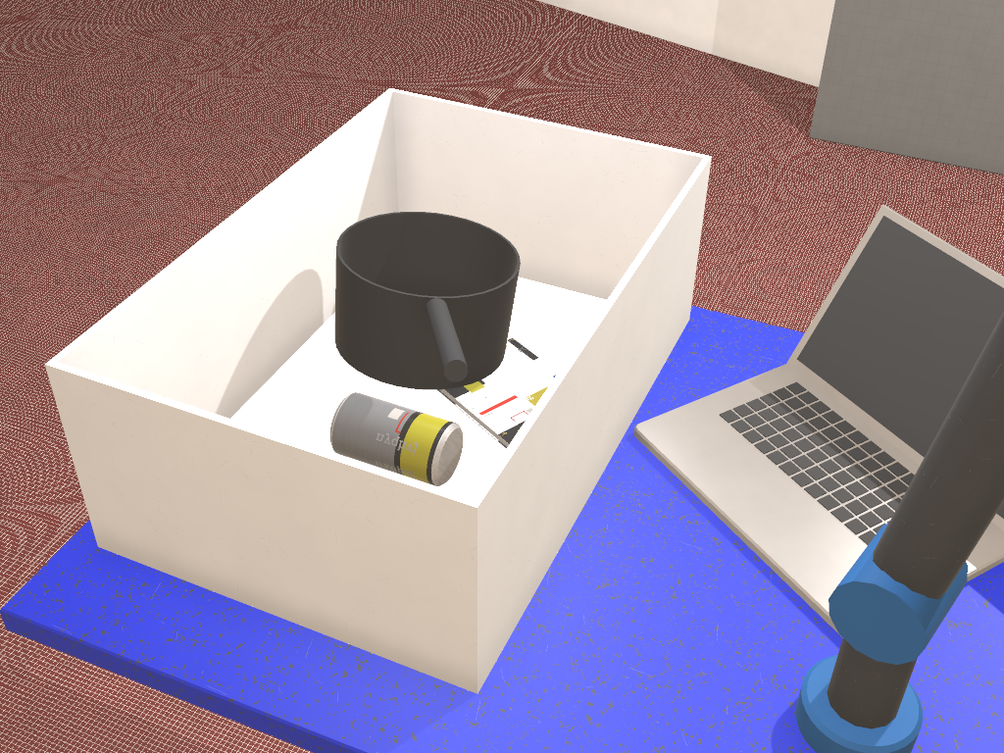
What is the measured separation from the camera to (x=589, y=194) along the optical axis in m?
1.368

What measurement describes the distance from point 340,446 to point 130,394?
273 millimetres

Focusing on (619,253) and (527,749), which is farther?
(619,253)

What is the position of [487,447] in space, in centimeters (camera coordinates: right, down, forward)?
(-1.5, 7.5, 122.9)

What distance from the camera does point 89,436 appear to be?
1.013 meters

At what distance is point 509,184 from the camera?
1408 millimetres

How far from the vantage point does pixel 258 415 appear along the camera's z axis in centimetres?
126.5

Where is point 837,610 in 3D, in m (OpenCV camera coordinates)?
(0.246, 0.172, 0.860)

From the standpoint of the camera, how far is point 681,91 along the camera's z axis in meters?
3.533

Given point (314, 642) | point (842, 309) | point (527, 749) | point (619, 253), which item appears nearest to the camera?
point (527, 749)

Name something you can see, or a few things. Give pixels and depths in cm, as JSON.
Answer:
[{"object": "pot", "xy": [402, 321], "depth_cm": 120.7}]

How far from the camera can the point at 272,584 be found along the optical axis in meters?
1.026

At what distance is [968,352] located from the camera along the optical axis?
3.854 ft

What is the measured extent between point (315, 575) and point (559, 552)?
0.248 m

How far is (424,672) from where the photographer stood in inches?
39.53

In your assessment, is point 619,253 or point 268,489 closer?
point 268,489

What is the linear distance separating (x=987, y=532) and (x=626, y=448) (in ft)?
1.185

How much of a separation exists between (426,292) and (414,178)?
15.8cm
